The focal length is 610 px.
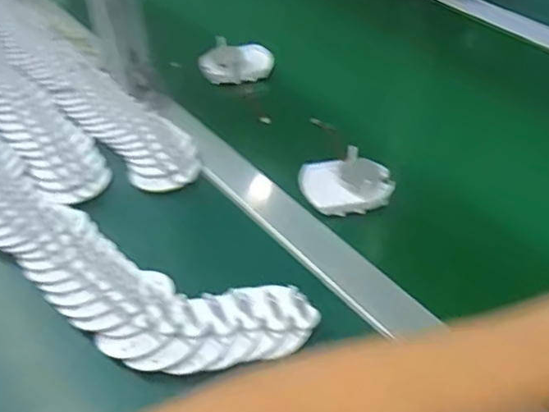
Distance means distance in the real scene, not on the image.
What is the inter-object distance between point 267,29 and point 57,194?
378 mm

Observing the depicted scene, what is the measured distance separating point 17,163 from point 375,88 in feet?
1.78

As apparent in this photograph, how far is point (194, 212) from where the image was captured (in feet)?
1.87

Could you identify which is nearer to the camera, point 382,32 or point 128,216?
point 128,216

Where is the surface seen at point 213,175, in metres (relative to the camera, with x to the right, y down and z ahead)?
(-0.057, -0.029, 0.580)

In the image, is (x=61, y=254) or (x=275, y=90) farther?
(x=275, y=90)

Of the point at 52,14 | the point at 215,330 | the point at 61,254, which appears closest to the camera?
the point at 215,330

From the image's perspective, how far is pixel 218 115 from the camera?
2.656 ft

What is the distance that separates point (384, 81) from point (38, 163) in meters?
0.54

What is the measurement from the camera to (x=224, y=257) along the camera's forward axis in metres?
0.57

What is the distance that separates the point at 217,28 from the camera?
0.74 meters

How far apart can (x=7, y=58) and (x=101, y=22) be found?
0.469 feet

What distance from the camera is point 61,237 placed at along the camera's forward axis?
19.56 inches

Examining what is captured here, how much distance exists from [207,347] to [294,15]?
0.53 metres

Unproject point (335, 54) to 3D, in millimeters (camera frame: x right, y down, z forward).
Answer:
(88, -218, 879)

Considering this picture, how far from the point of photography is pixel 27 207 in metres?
0.53

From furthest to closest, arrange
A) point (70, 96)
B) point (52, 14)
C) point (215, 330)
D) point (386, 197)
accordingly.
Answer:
point (52, 14), point (70, 96), point (386, 197), point (215, 330)

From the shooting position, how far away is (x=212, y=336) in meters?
0.43

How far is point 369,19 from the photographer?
0.88 meters

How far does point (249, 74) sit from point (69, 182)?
0.24 metres

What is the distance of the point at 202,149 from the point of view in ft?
1.96

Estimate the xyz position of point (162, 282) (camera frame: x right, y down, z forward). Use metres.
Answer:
(-0.087, 0.060, 0.476)

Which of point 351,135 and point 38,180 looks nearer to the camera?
point 38,180
